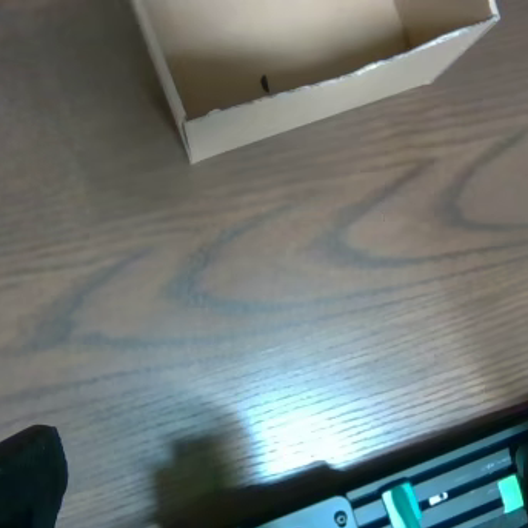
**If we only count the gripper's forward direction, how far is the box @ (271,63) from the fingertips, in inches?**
Approximately 12.7 in

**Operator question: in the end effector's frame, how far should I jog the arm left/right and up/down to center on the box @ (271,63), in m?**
Left 0.013 m; up 0.053 m

